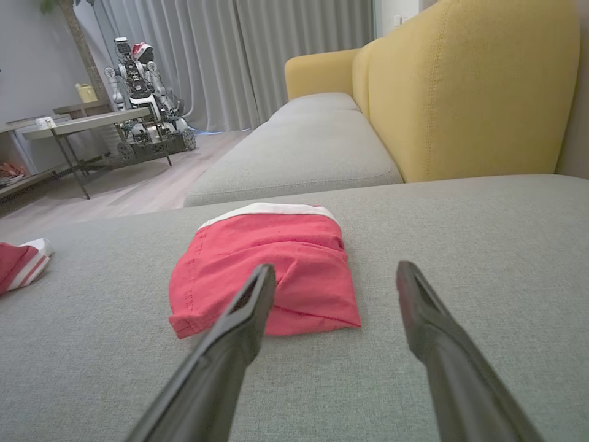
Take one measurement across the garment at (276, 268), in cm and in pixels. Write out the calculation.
Physical span ≈ 15.7 cm
Edge pixels: (173, 271), (348, 267)
Span in the image = √((348 − 173)² + (271 − 267)²) = 175 px
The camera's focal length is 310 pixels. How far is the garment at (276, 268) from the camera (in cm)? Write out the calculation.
Distance = focal length × physical span ÷ span in the image = 310 × 15.7 ÷ 175 = 27.8 cm
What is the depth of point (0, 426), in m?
0.22
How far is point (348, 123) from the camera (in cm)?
117.0
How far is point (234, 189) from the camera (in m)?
0.75
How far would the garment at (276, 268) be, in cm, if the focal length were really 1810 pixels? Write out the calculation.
Distance = focal length × physical span ÷ span in the image = 1810 × 15.7 ÷ 175 = 162.4 cm
